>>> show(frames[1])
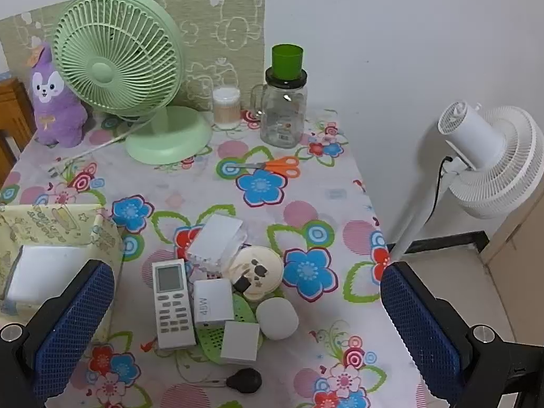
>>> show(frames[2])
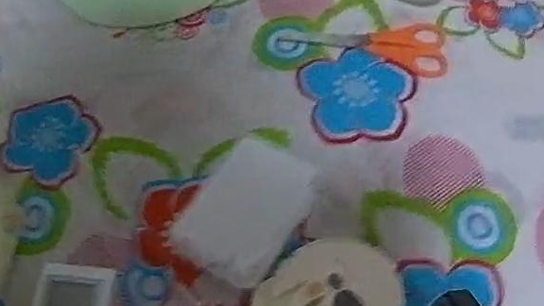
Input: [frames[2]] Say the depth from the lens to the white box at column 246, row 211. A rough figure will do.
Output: 32 cm.
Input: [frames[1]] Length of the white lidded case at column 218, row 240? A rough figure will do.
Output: 9 cm.
